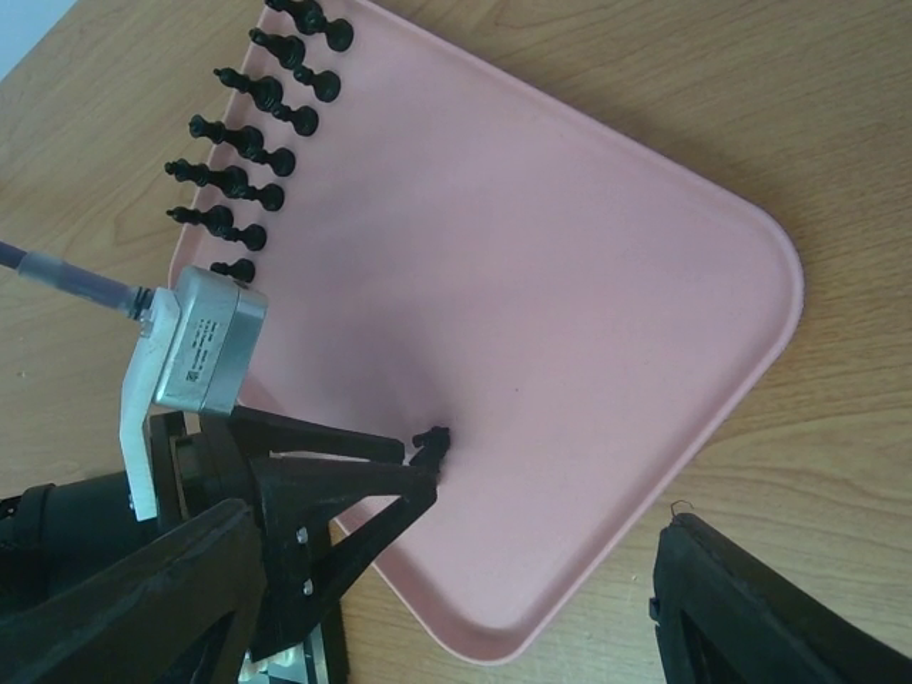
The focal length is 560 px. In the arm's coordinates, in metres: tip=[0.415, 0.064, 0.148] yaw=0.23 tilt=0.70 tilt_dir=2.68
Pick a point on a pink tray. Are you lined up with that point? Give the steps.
Pink tray: pixel (486, 267)
Spot straight below the gripper: (660, 427)
Error right in the picture ~ -0.075 m
Error up in the picture ~ 0.063 m
Picture right, in the arm's axes = (cos(yaw), sin(yaw)) = (cos(0.23), sin(0.23)) = (0.974, 0.228)
Picture up, in the arm's axes = (-sin(yaw), cos(yaw)) = (-0.228, 0.974)
Move = error right * picture right + error up * picture up = -0.075 * (0.974, 0.228) + 0.063 * (-0.228, 0.974) = (-0.087, 0.044) m
Target = tip + move = (0.415, 0.064) + (-0.087, 0.044) = (0.328, 0.108) m
Length of the move = sqrt((-0.087)**2 + 0.044**2) = 0.097 m
Lined up (within 0.02 m)? 0.097 >= 0.02, so no
